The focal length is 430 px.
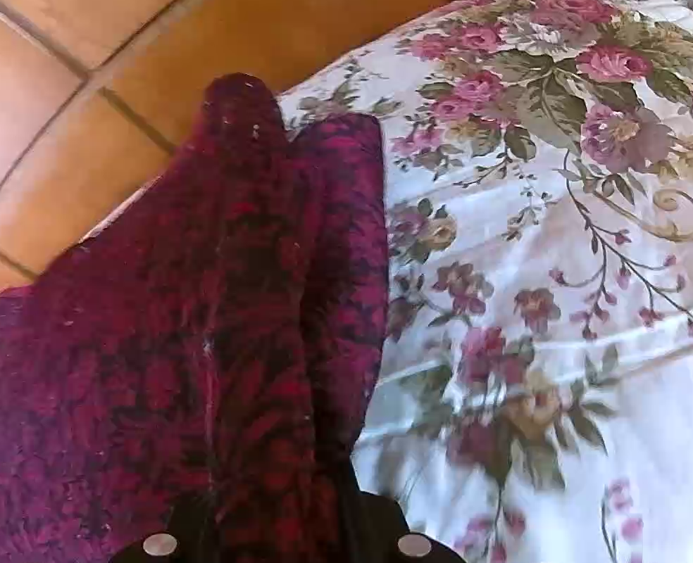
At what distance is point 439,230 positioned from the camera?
0.689ft

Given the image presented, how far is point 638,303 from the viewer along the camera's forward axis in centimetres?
13.9

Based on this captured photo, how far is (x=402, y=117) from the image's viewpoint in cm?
27.4

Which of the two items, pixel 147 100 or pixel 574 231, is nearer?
pixel 574 231

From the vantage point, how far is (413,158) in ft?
0.818

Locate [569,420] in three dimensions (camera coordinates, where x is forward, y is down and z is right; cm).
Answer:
(12.8, 4.2, 7.6)

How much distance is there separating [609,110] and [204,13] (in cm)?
38.3

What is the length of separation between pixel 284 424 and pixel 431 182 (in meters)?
0.170

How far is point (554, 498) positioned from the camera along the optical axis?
0.114m

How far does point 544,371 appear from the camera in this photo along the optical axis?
143 millimetres

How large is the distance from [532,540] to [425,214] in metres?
0.158

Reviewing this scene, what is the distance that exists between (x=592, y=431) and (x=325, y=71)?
1.193 ft

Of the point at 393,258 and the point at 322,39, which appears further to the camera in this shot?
the point at 322,39

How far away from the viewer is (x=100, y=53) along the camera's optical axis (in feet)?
1.261

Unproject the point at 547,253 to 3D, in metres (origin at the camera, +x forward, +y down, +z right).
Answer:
(0.173, -0.015, 0.086)

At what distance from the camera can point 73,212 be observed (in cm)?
54.6

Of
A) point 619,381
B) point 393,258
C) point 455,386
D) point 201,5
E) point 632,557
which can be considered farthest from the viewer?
point 201,5

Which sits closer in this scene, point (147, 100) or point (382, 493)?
point (382, 493)

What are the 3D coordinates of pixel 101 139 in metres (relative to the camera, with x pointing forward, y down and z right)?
(0.471, -0.195, -0.297)

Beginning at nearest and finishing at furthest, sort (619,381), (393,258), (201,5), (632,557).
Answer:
(632,557) → (619,381) → (393,258) → (201,5)

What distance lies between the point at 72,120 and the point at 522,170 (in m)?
0.500

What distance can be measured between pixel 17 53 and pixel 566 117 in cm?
53.6

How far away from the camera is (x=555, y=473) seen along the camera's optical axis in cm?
11.9
